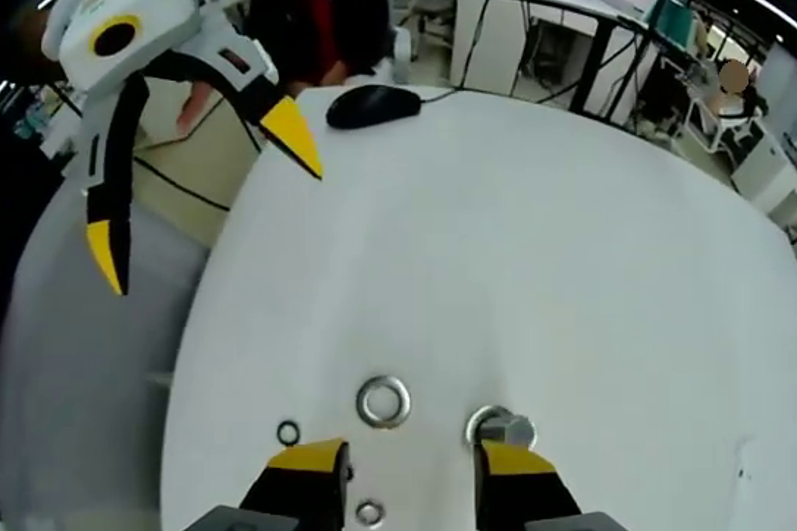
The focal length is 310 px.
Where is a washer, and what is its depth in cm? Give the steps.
Position in the image: (379, 383)
Edges: (357, 402), (410, 402)
Span in pixels = 410 - 357 = 53 px
True span ≈ 3.5 cm
Depth = focal length * true span / span in pixels = 310 * 3.5 / 53 = 20.5 cm
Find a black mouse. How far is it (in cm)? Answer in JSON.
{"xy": [373, 104], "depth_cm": 28.8}
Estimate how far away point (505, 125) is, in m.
0.30
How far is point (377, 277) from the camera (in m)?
0.23
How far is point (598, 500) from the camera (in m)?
0.16
